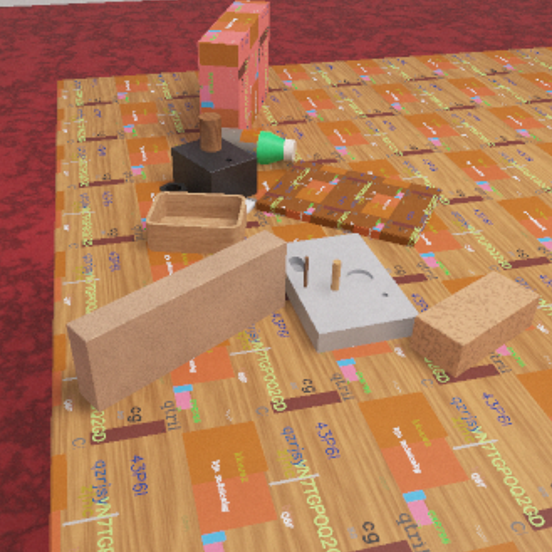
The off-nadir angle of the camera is 55°.
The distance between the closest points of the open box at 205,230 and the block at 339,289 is 41 millimetres.
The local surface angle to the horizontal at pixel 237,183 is 90°.
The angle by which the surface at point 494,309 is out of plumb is 90°.
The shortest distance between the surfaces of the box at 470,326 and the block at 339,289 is 8 millimetres.
